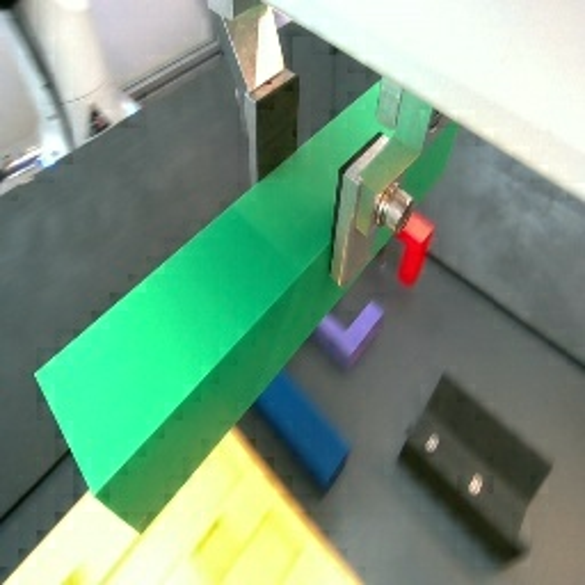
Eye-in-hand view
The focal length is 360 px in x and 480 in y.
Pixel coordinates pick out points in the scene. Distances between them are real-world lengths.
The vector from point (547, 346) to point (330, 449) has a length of 32 centimeters.
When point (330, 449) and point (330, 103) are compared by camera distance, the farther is point (330, 103).
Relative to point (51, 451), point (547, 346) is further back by 7 centimeters.
